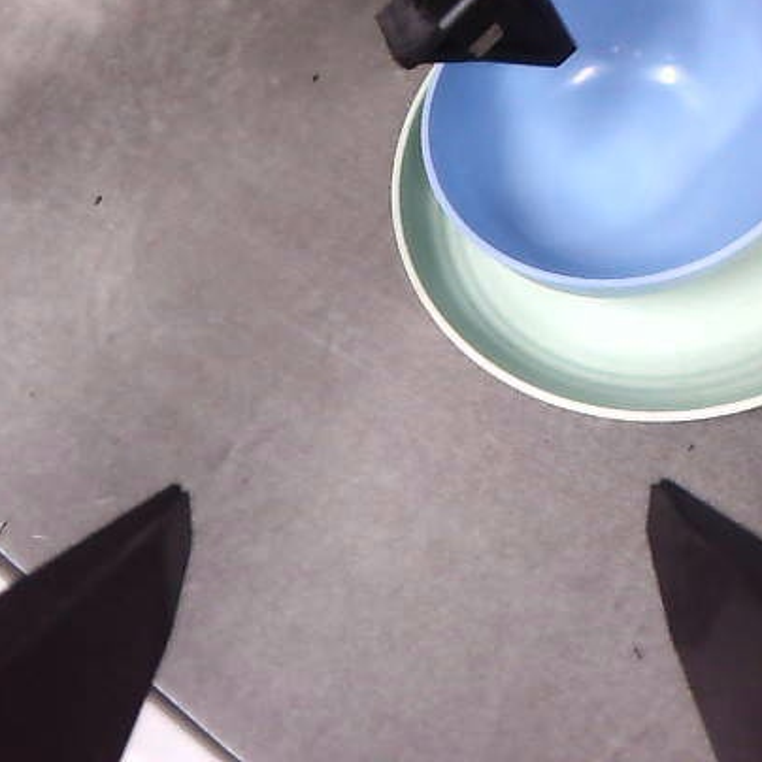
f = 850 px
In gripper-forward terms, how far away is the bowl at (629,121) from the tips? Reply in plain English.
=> 253 millimetres along the approach axis.
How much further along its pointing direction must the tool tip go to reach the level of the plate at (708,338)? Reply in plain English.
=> Approx. 183 millimetres.
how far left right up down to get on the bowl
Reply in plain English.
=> Shift it 87 millimetres right and 16 millimetres up.
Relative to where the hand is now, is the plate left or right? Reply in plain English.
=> Right for the plate.
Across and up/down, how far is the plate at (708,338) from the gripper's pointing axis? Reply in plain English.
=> Move 106 millimetres right and 52 millimetres down.
